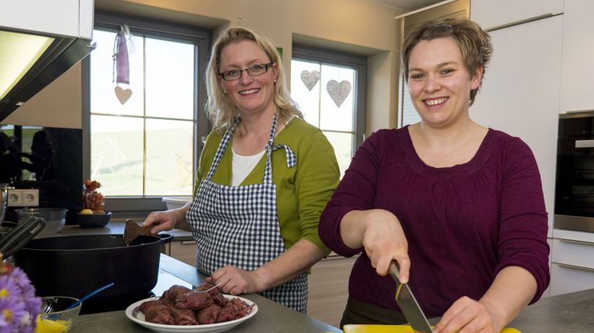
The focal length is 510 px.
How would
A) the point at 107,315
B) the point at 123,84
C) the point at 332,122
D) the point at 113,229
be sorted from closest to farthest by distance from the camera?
1. the point at 107,315
2. the point at 113,229
3. the point at 123,84
4. the point at 332,122

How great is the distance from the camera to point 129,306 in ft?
3.28

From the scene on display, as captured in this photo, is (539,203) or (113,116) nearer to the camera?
(539,203)

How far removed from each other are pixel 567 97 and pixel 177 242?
2197mm

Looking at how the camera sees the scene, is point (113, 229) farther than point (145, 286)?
Yes

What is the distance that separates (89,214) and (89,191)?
0.21 m

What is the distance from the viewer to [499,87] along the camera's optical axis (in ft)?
10.1

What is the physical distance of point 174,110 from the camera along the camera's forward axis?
332cm

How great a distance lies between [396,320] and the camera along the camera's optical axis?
3.90 ft

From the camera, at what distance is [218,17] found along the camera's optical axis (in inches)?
123

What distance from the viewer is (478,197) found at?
3.71 ft

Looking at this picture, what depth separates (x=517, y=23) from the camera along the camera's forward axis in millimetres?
2989

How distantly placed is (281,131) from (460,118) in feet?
1.62

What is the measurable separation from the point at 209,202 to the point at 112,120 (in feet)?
6.24

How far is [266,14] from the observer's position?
330 cm

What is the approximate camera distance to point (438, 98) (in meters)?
1.17

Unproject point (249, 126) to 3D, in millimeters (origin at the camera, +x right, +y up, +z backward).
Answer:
(-142, 119, -1539)

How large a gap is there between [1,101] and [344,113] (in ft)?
9.13

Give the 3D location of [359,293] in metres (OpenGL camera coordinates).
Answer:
(0.16, -0.32, -1.28)

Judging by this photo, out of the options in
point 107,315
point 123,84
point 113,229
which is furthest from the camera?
point 123,84

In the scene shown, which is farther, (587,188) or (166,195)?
(166,195)

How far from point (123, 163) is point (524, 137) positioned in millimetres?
2383

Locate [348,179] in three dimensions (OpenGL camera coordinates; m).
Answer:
(0.12, -0.03, -1.25)
